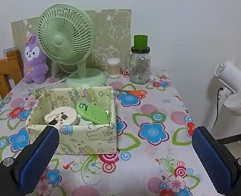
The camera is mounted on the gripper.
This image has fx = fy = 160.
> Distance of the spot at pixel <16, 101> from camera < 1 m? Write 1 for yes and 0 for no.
1
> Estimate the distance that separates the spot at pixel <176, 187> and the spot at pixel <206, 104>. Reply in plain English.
Estimated: 0.749 m.
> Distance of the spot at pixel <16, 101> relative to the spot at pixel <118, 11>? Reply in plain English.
0.563 m or so.
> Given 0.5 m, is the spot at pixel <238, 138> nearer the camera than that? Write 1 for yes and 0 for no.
0
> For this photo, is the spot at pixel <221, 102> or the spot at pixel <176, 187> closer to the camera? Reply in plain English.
It looks like the spot at pixel <176, 187> is nearer.
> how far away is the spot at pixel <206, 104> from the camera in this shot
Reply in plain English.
0.885 m from the camera.
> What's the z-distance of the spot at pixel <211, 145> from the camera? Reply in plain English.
I'd estimate 0.082 m.
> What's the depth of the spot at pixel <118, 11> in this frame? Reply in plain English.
About 0.609 m from the camera.
